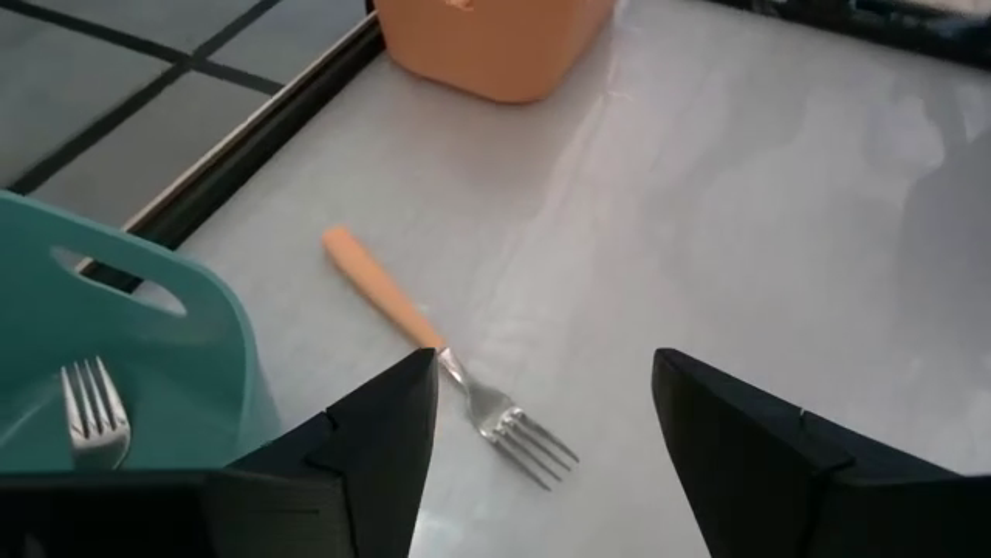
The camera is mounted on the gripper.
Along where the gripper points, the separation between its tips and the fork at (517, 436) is 12.9 centimeters.
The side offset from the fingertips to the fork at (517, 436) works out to 0.1 centimeters left.
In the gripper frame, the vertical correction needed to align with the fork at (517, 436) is 11.3 centimeters down.
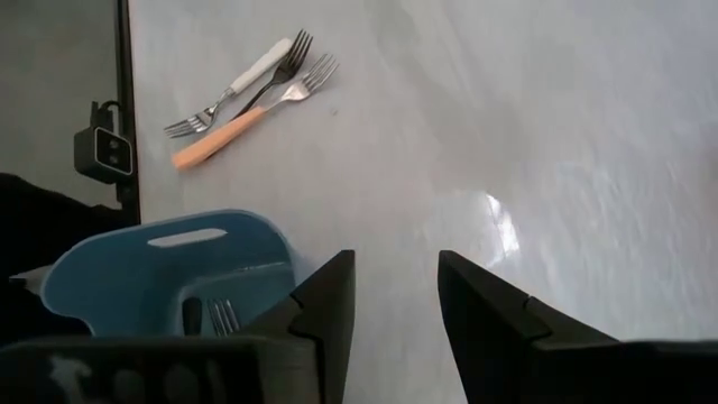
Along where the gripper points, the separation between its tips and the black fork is 33.8 centimeters.
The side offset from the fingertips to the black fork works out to 8.4 centimeters left.
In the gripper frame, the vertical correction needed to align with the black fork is 7.0 centimeters up.
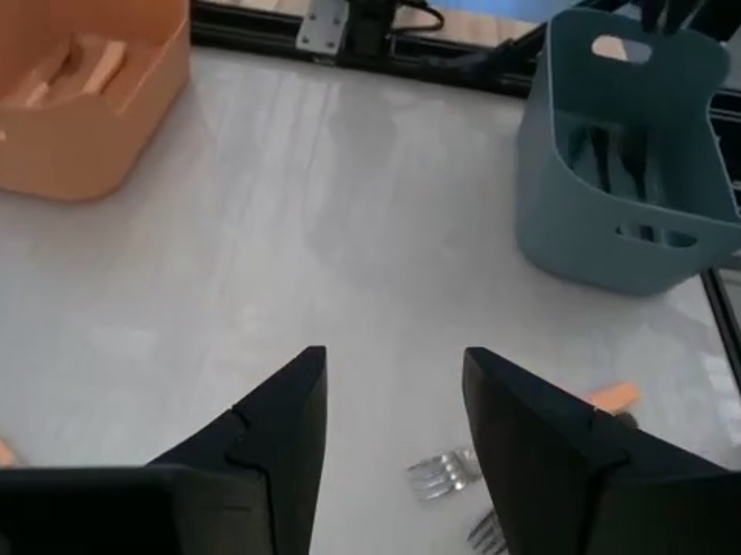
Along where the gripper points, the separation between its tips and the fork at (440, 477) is 20.3 centimeters.
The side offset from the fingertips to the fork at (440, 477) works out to 5.6 centimeters right.
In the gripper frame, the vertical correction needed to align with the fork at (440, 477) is 20.7 centimeters down.
